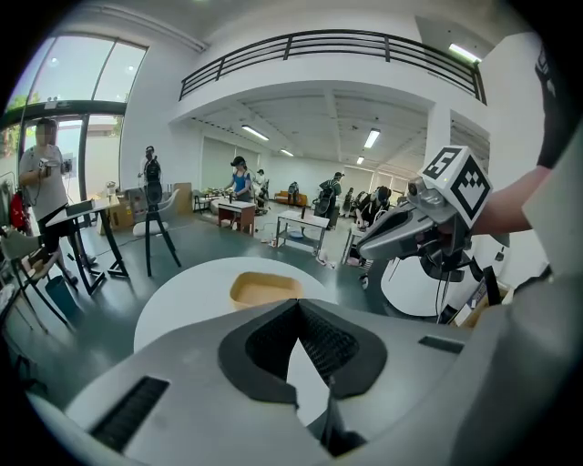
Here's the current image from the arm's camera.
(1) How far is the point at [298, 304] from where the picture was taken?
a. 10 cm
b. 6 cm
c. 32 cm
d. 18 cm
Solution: a
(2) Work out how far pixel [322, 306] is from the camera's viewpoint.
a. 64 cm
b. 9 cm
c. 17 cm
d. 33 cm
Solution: b
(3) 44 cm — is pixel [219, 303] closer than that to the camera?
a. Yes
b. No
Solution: a
